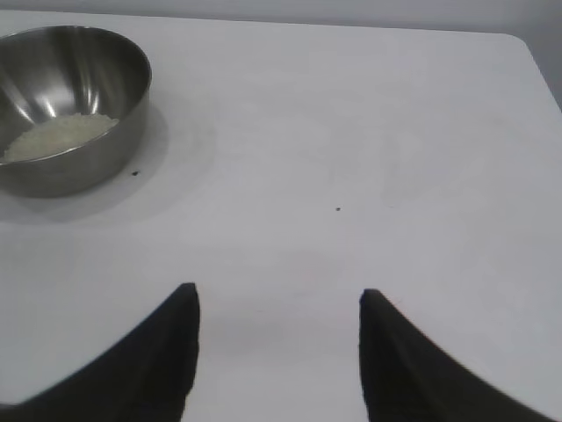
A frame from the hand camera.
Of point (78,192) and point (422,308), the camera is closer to point (422,308).
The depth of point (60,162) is 0.348 m.
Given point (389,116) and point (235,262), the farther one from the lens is point (389,116).
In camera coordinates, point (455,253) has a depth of 0.374 m.
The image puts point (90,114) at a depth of 0.460 m.
